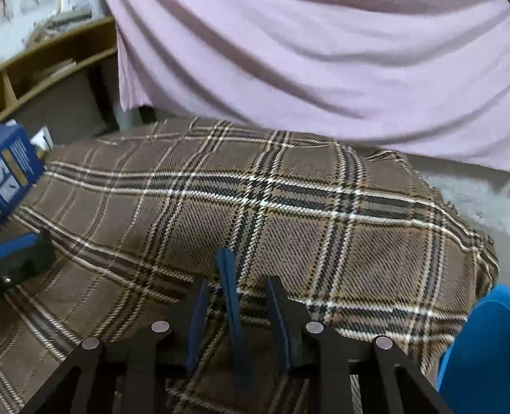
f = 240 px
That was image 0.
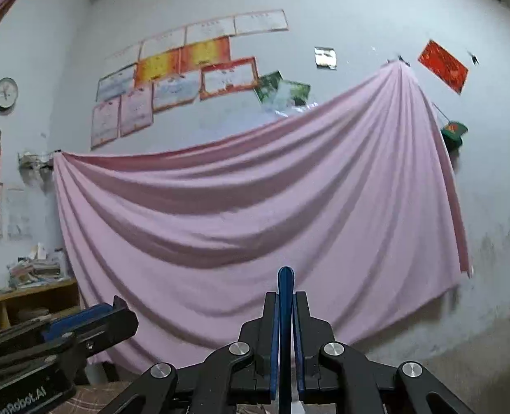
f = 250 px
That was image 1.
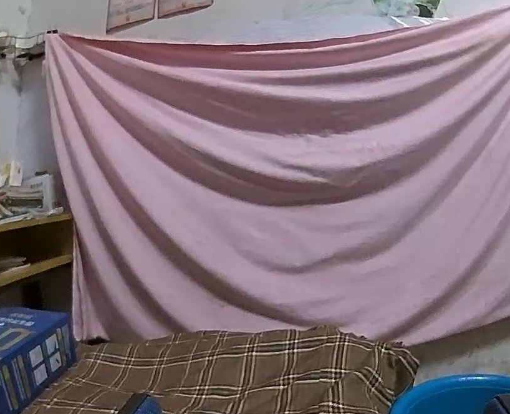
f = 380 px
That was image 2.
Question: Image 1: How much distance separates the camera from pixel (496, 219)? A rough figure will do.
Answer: The picture puts pixel (496, 219) at a depth of 35 in.

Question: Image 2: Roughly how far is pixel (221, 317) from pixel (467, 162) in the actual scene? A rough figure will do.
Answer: Pixel (221, 317) and pixel (467, 162) sit about 34 in from each other.

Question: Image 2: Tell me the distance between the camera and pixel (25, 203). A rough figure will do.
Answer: Measured from the camera, pixel (25, 203) is 42 in away.

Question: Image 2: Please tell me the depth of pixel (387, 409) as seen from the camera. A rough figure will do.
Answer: From the lens, pixel (387, 409) is about 14 in away.

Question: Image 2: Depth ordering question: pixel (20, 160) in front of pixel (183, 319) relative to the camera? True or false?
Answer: false

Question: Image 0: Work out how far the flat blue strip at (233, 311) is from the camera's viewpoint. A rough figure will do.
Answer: The flat blue strip at (233, 311) lies at roughly 4 in from the camera.

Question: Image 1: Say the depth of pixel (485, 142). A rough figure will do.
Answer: Pixel (485, 142) is at a depth of 37 in.

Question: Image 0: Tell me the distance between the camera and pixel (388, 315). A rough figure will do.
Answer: The estimated depth of pixel (388, 315) from the camera is 4 in.

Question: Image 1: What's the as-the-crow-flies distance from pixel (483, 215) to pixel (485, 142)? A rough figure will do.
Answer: The actual distance between pixel (483, 215) and pixel (485, 142) is close to 17 in.

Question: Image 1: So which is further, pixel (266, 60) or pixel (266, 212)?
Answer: Depth comparison of pixel (266, 60) and pixel (266, 212): the farther is pixel (266, 60).

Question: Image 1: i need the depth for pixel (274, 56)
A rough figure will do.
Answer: By my estimate, pixel (274, 56) is 43 in from the camera.

